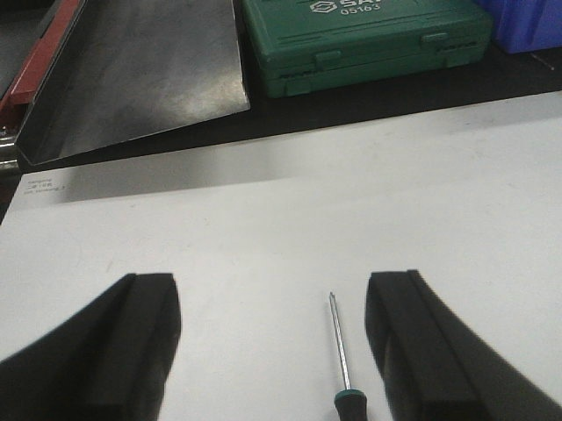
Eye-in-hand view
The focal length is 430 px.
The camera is 39.3 cm above the table.
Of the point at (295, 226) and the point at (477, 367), the point at (477, 367) is higher.
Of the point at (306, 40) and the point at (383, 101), the point at (383, 101) is lower.
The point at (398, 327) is 31.0 cm above the table.
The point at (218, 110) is 8.6 cm above the table.
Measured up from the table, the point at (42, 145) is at 5.3 cm.
